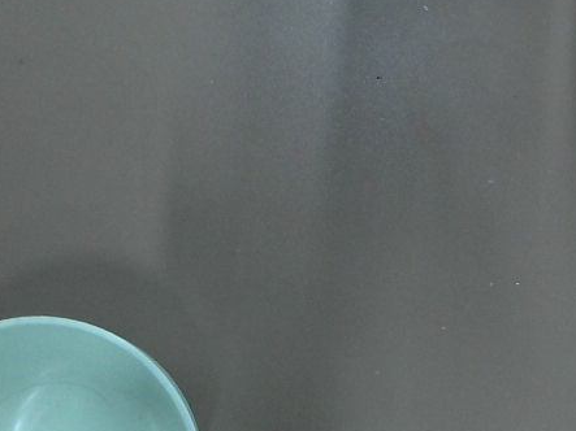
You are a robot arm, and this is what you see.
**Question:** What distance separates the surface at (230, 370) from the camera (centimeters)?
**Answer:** 29.5

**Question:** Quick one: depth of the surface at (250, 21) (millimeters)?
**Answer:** 317

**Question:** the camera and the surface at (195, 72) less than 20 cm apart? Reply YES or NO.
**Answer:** NO

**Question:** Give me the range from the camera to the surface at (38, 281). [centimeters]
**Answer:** 30.6

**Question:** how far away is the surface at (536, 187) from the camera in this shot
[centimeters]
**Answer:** 29.8

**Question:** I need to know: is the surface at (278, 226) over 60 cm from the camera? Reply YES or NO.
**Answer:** NO

